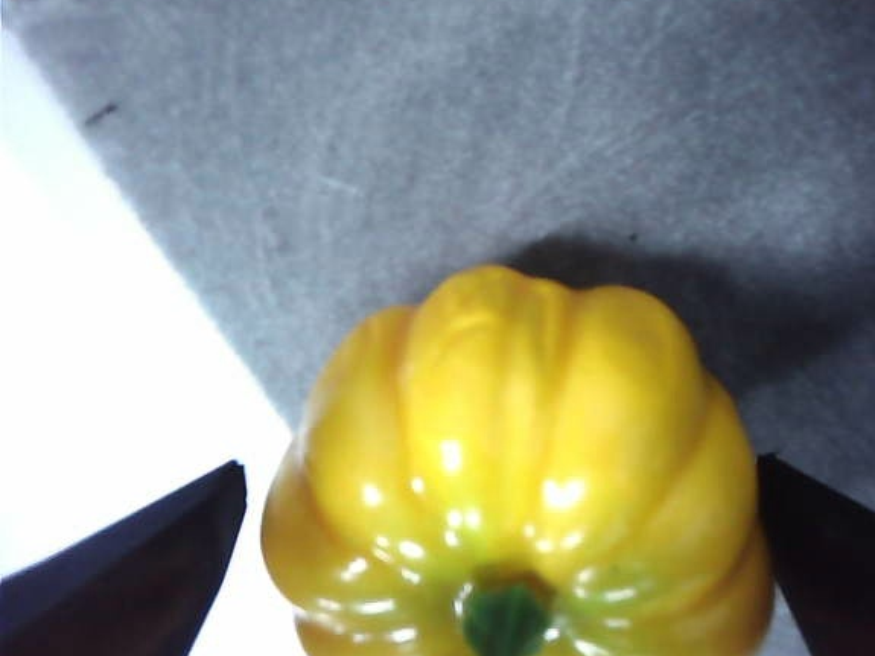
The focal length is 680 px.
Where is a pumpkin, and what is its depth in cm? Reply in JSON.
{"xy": [518, 486], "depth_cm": 8.9}
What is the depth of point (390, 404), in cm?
9.7
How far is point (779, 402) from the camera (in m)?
0.132
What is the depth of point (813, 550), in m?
0.102
